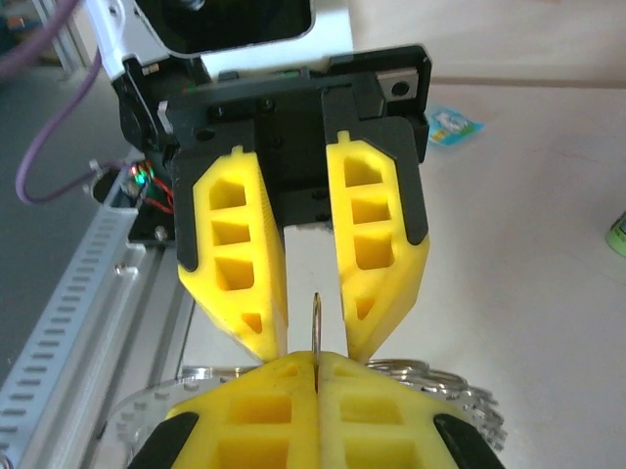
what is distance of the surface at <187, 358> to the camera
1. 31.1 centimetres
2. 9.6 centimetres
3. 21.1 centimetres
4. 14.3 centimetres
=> 1
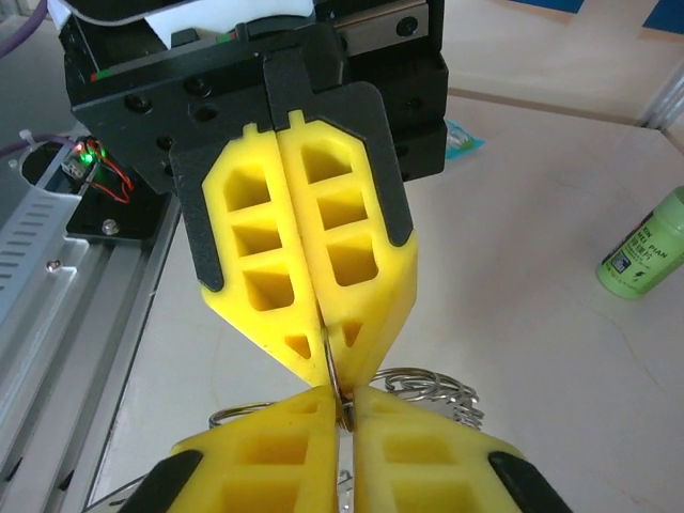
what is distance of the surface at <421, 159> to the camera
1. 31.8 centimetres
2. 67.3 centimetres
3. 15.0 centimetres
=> 3
